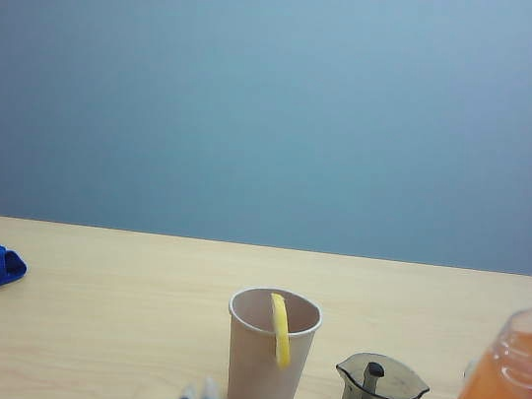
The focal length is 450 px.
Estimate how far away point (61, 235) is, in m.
0.68
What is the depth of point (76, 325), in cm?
45.8
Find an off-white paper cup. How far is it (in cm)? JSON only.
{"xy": [273, 360], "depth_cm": 33.9}
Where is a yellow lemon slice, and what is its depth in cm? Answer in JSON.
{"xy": [280, 328], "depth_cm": 31.0}
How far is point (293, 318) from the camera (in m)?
0.38
